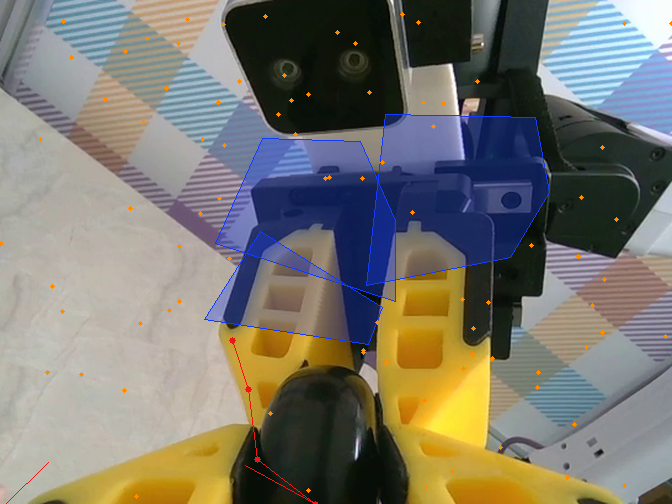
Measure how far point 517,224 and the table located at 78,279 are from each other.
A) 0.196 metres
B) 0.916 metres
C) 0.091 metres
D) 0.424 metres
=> D
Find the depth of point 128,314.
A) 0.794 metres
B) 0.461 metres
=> B
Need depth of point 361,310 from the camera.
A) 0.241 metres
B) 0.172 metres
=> B
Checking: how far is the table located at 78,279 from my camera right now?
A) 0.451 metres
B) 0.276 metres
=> A
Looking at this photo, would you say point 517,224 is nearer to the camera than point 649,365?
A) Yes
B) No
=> A
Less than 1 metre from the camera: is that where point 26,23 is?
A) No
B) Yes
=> B
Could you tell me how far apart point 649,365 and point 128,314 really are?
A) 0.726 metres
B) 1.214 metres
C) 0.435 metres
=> A
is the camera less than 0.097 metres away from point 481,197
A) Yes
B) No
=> B
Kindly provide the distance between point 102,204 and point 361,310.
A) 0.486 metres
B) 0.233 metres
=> A
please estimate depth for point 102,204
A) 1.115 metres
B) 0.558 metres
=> B
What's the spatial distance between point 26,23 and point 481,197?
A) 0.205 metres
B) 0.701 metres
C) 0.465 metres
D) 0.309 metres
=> B
